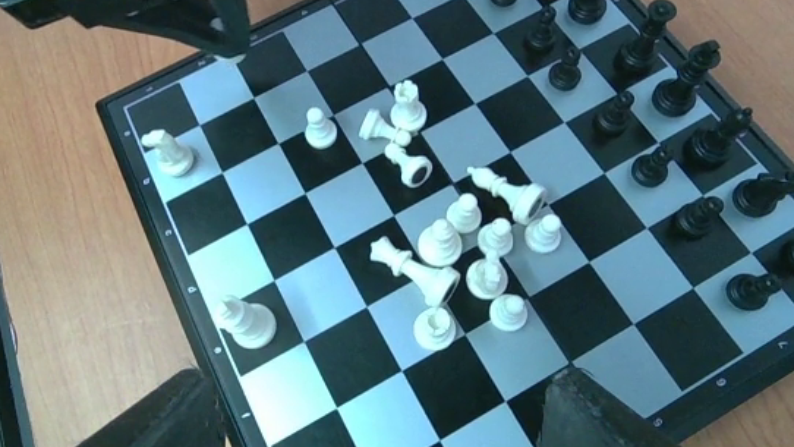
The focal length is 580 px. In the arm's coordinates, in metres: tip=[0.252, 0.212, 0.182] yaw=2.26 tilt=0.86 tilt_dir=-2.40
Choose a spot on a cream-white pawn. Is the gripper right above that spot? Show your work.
Cream-white pawn: at (542, 233)
Spot straight below the gripper: (403, 425)
Offset right in the picture ≈ 0.061 m
Offset up in the picture ≈ 0.078 m
Picture right, in the arm's axes = (cos(yaw), sin(yaw)) = (cos(2.26), sin(2.26)) = (-0.636, 0.772)
Picture up, in the arm's axes = (-sin(yaw), cos(yaw)) = (-0.772, -0.636)
Move = offset right × picture right + offset up × picture up = 0.061 × (-0.636, 0.772) + 0.078 × (-0.772, -0.636) = (-0.099, -0.003) m
Goal = tip + move = (0.252, 0.212) + (-0.099, -0.003) = (0.153, 0.209) m
Distance to move = √((-0.099)² + (-0.003)²) = 0.099 m
Lined up (within 0.02 m)? 0.099 ≥ 0.02, so no
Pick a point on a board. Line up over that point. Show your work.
Board: at (383, 443)
Spot straight below the gripper: (403, 425)
Offset right in the picture ≈ -0.009 m
Offset up in the picture ≈ -0.007 m
Picture right, in the arm's axes = (cos(yaw), sin(yaw)) = (cos(2.26), sin(2.26)) = (-0.636, 0.772)
Picture up, in the arm's axes = (-sin(yaw), cos(yaw)) = (-0.772, -0.636)
Move = offset right × picture right + offset up × picture up = -0.009 × (-0.636, 0.772) + (-0.007) × (-0.772, -0.636) = (0.011, -0.002) m
Goal = tip + move = (0.252, 0.212) + (0.011, -0.002) = (0.263, 0.210) m
Distance to move = √(0.011² + (-0.002)²) = 0.011 m
Lined up already (within 0.02 m)? 0.011 < 0.02, so yes
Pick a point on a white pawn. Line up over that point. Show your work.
White pawn: at (175, 157)
Spot straight below the gripper: (403, 425)
Offset right in the picture ≈ -0.111 m
Offset up in the picture ≈ 0.120 m
Picture right, in the arm's axes = (cos(yaw), sin(yaw)) = (cos(2.26), sin(2.26)) = (-0.636, 0.772)
Picture up, in the arm's axes = (-sin(yaw), cos(yaw)) = (-0.772, -0.636)
Move = offset right × picture right + offset up × picture up = -0.111 × (-0.636, 0.772) + 0.120 × (-0.772, -0.636) = (-0.022, -0.162) m
Goal = tip + move = (0.252, 0.212) + (-0.022, -0.162) = (0.230, 0.050) m
Distance to move = √((-0.022)² + (-0.162)²) = 0.163 m
Lined up already (within 0.02 m)? 0.163 ≥ 0.02, so no
